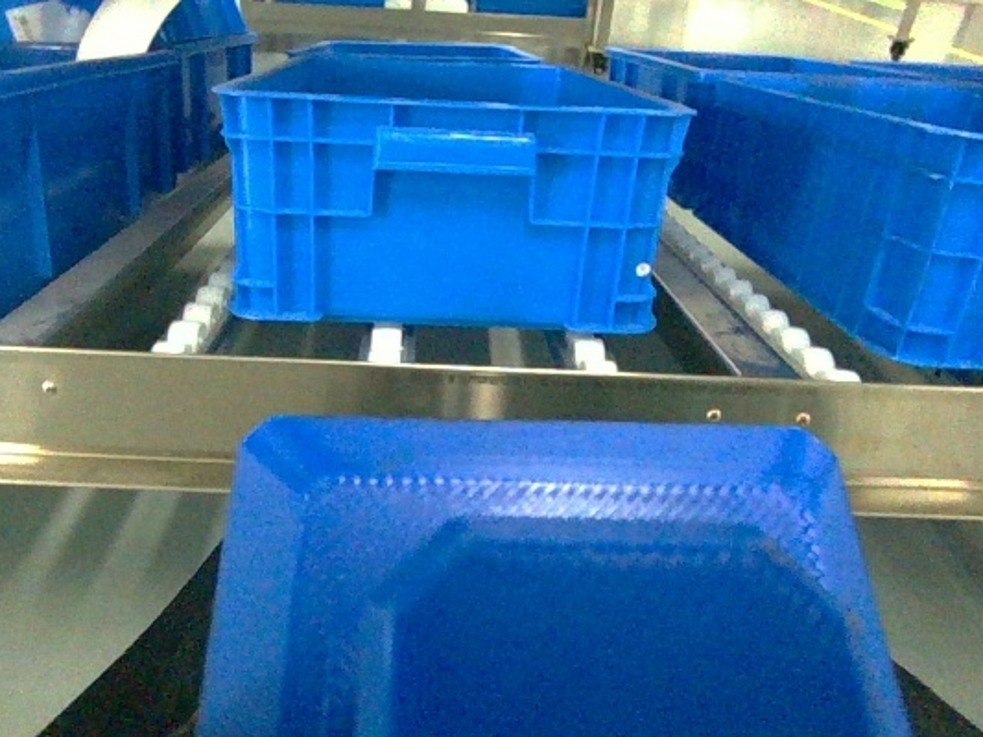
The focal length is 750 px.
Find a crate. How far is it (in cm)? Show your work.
Pixel: (447, 192)
Opposite edges: (233, 178), (666, 195)
Size in the image = √((666 - 233)² + (195 - 178)²) = 433 px
True size ≈ 28.9 cm
Depth = focal length · true size / size in the image = 750 · 28.9 / 433 = 50.1 cm
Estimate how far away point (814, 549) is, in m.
0.071
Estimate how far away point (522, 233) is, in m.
0.507
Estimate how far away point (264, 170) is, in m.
0.487
